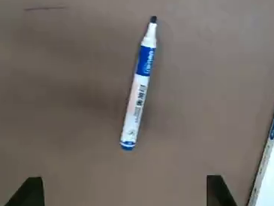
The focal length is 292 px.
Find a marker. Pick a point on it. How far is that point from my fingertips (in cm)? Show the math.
Where the fingertips would meet: at (127, 179), depth ~ 15.6 cm
Marker: at (140, 83), depth ~ 28.4 cm
Forward = object depth - fingertip depth = 28.4 - 15.6 = 12.8 cm
Right of the fingertips ~ 0.5 cm
Down from the fingertips ~ -4.8 cm
Straight-line distance = sqrt(forward**2 + right**2 + down**2) = sqrt(12.8**2 + 0.5**2 + (-4.8)**2) = 13.7 cm
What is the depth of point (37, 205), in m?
0.13
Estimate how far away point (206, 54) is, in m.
0.29
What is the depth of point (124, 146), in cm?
29.6
